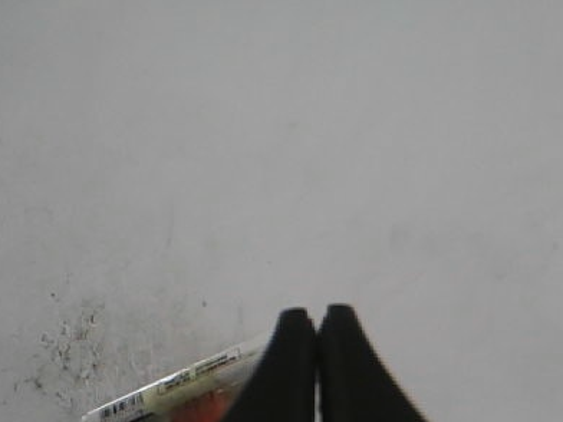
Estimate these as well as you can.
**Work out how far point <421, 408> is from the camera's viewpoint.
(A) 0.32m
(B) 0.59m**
(A)

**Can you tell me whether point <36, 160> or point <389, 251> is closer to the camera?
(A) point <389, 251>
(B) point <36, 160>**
(A)

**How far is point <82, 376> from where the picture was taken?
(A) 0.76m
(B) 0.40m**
(B)

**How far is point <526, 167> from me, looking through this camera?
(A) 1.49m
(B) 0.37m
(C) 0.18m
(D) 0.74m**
(B)

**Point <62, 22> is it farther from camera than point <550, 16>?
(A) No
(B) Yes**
(B)

